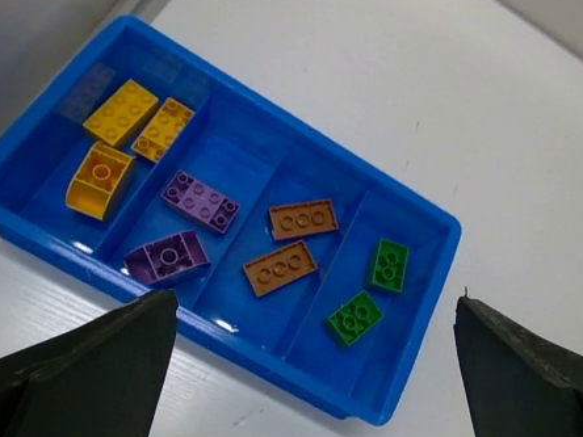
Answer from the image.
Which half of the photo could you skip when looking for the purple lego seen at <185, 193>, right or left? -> right
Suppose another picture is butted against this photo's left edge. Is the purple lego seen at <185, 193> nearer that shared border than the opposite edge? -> yes
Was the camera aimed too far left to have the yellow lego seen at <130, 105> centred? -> no
